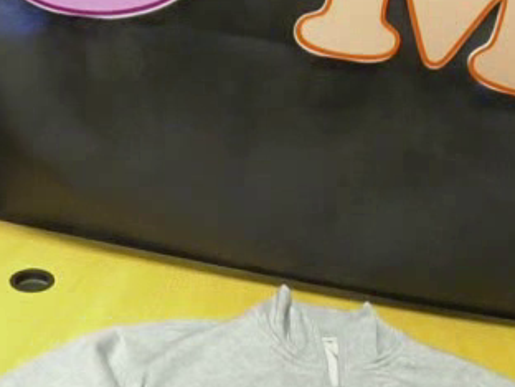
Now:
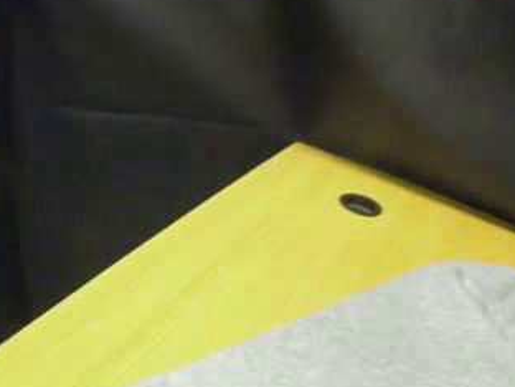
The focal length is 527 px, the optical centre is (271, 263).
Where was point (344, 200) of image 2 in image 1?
[16, 279]
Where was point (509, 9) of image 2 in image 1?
[144, 40]
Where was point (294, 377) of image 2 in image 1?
out of view
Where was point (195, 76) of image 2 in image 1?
out of view
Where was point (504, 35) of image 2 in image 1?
[138, 71]
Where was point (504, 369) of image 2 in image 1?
out of view
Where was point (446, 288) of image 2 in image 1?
[85, 359]
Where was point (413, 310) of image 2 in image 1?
out of view
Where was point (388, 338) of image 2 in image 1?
out of view
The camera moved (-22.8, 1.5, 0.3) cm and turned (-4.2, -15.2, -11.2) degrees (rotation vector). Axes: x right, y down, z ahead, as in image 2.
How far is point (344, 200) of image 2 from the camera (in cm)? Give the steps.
Match in image 1: (16, 279)
Lens distortion: too large to triangulate
Depth by eye ≈ 61.5 cm
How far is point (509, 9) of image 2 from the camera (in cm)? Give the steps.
Match in image 1: (144, 40)
Lens distortion: too large to triangulate
Depth by eye ≈ 50.6 cm
